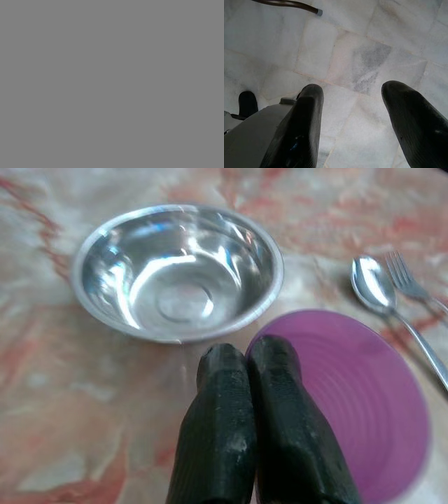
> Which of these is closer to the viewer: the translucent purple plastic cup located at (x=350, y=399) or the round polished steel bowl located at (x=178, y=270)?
the translucent purple plastic cup
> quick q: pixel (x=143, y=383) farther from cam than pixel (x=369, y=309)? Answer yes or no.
no
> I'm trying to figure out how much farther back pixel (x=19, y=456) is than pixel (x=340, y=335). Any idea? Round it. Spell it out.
three centimetres
